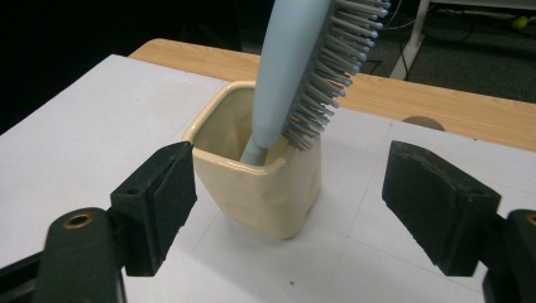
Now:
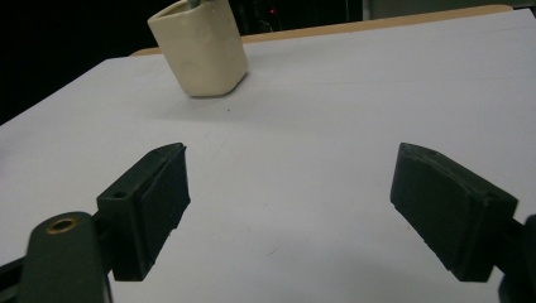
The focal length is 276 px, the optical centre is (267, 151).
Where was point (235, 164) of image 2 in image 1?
out of view
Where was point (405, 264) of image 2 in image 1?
out of view
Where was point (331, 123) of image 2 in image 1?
out of view
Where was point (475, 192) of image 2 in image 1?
on the gripper
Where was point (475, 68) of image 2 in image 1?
out of view
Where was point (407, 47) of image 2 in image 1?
out of view
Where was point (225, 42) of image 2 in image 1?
[304, 187]
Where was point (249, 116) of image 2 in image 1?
out of view
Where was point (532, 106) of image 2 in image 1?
out of view
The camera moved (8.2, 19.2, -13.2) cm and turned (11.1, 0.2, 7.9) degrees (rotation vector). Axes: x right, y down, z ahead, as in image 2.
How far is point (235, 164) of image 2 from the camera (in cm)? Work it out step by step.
In image 1: out of view, so can't triangulate
Estimated depth ≈ 25.1 cm
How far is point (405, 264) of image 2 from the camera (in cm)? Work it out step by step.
In image 1: out of view, so can't triangulate
Estimated depth ≈ 15.3 cm
